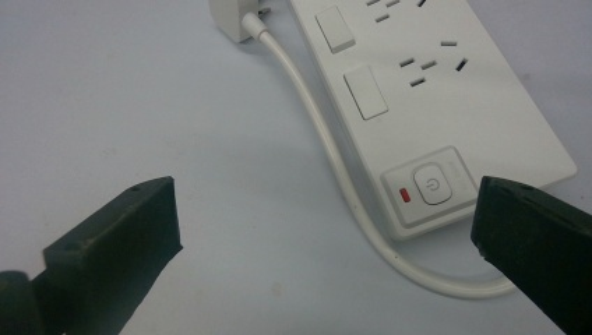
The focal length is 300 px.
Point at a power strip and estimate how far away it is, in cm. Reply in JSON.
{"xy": [434, 105], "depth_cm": 15.2}
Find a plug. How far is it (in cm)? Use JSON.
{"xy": [232, 18], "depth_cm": 19.4}
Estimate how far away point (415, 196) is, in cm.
14.3
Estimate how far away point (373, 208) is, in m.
0.17
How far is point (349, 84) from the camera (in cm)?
16.3
